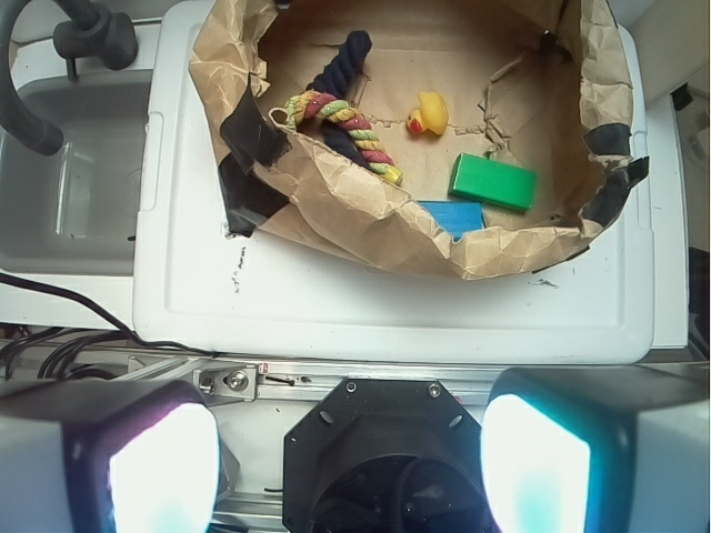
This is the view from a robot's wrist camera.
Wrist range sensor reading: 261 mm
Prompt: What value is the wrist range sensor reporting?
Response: The wrist range sensor is reporting 261 mm.

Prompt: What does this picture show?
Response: A robot gripper's camera looks down at a brown paper bag holding several small toys on a white surface beside a sink.

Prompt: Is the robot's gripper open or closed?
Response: Open, with jaws apart

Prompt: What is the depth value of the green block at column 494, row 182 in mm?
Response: 272 mm

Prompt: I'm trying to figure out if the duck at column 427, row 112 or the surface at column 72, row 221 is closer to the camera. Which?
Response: the duck at column 427, row 112

